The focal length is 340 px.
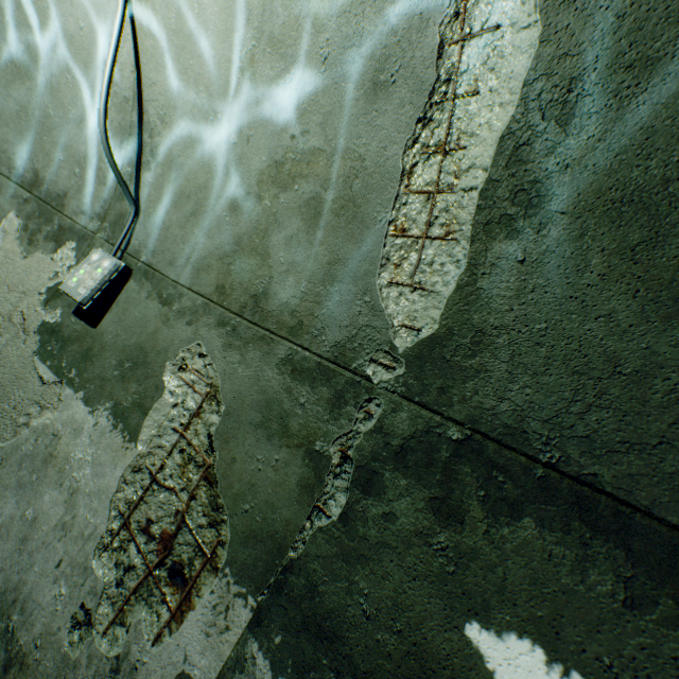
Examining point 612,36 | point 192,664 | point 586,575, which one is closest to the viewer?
point 586,575

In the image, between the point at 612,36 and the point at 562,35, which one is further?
the point at 562,35

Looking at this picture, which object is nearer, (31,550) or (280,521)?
(280,521)

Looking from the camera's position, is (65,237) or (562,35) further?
(65,237)

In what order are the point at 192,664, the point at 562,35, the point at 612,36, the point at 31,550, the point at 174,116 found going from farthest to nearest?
the point at 174,116 → the point at 31,550 → the point at 192,664 → the point at 562,35 → the point at 612,36

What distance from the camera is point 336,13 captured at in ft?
4.59

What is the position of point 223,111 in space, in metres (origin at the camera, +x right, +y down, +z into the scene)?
(-0.69, -1.35, 2.01)

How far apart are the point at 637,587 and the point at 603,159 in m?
1.04

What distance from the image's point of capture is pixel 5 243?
9.04 ft

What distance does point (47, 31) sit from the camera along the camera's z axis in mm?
2441

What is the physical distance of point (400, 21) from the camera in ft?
4.06

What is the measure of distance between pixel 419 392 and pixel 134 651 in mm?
1518

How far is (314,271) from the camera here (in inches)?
64.9

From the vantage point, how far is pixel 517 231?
1062 mm

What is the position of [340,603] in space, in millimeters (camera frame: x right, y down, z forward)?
(2, 831, 1070)

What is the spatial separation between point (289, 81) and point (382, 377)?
1.51m

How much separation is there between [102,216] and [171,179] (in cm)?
76

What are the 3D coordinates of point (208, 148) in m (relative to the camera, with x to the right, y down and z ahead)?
(-0.83, -1.21, 2.14)

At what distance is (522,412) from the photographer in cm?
99

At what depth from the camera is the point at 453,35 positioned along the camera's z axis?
1.13 metres

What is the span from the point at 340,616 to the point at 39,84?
3.97m

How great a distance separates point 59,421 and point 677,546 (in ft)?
9.64

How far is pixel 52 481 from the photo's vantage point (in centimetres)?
202
